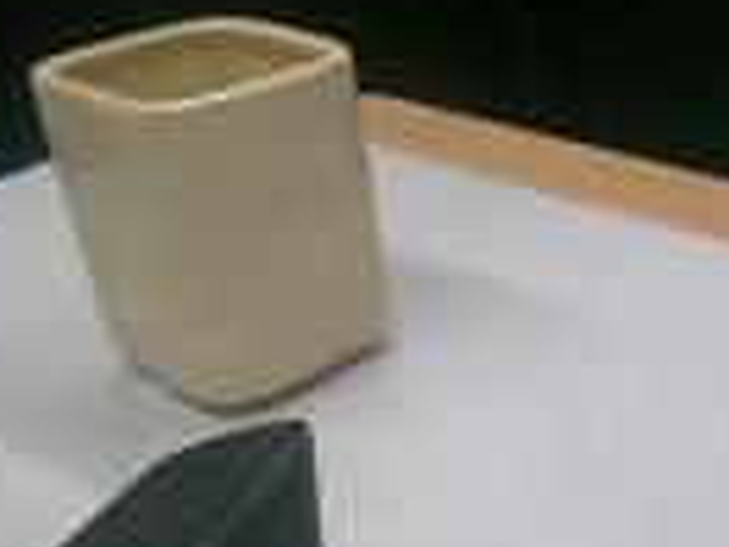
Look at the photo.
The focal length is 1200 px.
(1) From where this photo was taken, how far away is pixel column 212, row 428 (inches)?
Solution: 16.5 inches.
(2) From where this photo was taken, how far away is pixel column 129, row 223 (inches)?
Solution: 15.8 inches.
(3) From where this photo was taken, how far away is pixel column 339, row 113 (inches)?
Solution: 15.9 inches.
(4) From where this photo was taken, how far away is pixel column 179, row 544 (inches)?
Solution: 3.3 inches.
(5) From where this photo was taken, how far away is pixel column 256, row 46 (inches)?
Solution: 17.6 inches.
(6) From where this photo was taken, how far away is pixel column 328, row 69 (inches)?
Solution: 15.7 inches.
